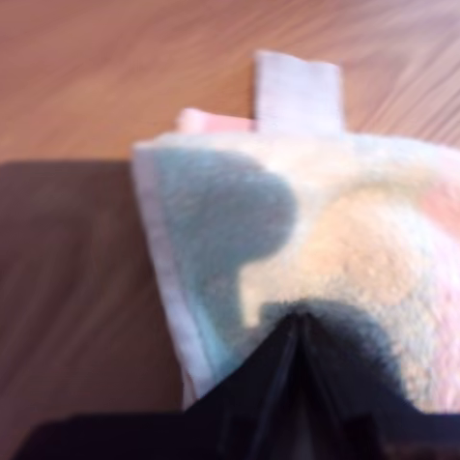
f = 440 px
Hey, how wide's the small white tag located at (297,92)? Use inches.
About 1.2 inches.

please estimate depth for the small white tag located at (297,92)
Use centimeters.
About 15.4 centimeters.

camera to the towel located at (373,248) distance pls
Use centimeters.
About 13.5 centimeters.

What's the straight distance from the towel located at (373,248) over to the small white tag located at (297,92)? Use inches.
About 2.4 inches.

